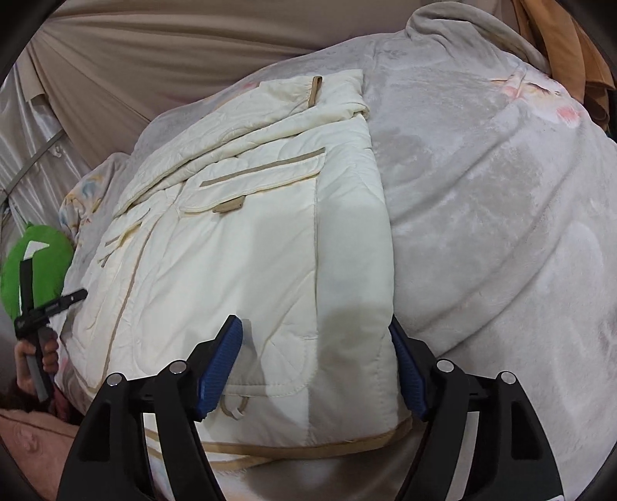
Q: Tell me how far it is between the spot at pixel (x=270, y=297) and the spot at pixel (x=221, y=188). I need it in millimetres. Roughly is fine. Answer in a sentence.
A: A straight line from the spot at pixel (x=270, y=297) to the spot at pixel (x=221, y=188) would be 142 millimeters long.
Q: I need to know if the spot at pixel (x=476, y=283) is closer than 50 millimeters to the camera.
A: no
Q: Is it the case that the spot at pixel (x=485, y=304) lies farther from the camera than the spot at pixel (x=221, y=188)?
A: no
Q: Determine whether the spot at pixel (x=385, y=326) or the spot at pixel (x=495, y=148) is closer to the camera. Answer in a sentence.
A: Of the two, the spot at pixel (x=385, y=326) and the spot at pixel (x=495, y=148), the one nearest the camera is the spot at pixel (x=385, y=326).
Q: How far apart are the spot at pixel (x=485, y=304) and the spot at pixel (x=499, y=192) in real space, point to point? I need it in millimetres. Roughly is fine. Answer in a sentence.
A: distance from the spot at pixel (x=485, y=304) to the spot at pixel (x=499, y=192) is roughly 94 millimeters
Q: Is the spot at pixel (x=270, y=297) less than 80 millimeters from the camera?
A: no
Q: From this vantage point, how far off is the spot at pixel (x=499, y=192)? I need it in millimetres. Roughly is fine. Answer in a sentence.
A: From where the picture was taken, the spot at pixel (x=499, y=192) is about 132 millimeters away.
